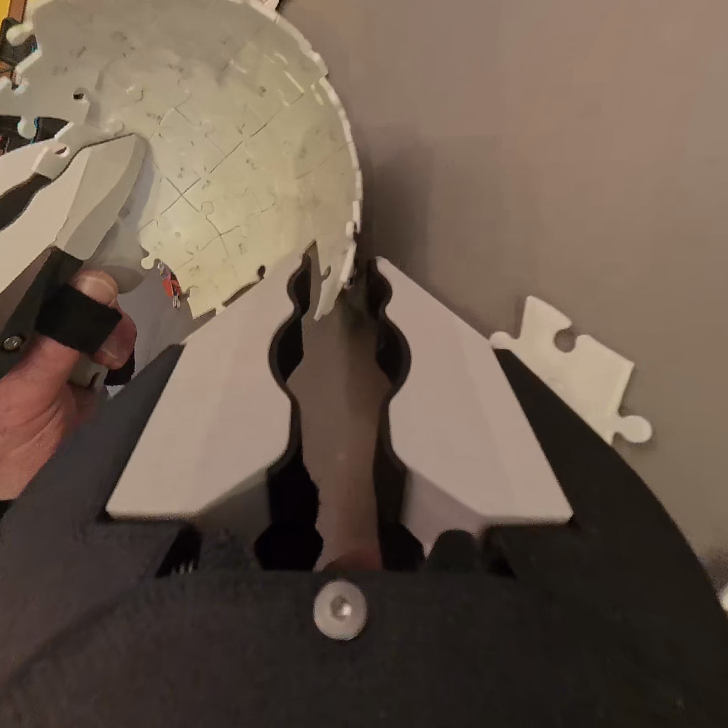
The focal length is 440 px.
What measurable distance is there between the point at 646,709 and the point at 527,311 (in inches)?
3.23

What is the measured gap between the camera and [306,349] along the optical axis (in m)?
0.179

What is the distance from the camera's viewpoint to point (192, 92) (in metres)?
0.152

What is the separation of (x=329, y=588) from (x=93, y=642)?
2.5 cm

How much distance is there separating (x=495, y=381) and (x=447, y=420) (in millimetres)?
15

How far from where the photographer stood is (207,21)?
0.366 ft

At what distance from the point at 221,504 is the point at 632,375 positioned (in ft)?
0.294

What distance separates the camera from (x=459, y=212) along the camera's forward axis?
13.3 centimetres

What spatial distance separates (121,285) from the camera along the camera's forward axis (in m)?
0.196

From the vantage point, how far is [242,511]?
70 millimetres

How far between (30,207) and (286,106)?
10.4 centimetres

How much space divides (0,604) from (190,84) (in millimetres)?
162

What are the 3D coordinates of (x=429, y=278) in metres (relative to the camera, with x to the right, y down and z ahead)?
(0.020, -0.028, 0.140)

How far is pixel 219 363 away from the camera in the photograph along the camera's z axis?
0.088 metres

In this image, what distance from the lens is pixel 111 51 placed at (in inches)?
4.88

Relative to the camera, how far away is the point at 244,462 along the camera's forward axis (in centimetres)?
7.2

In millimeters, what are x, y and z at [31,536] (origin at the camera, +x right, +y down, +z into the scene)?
(-45, 23, 61)

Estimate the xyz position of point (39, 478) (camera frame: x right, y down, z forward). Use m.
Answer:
(-0.049, 0.017, 0.067)
